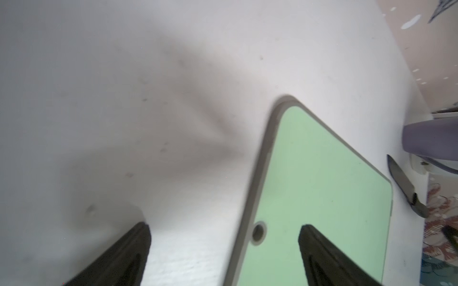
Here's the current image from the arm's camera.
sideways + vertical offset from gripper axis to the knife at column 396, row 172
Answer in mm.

Right: 336 mm / down: 108 mm.

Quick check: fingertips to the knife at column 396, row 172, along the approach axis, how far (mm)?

194 mm.

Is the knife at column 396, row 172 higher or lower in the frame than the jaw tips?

Higher.

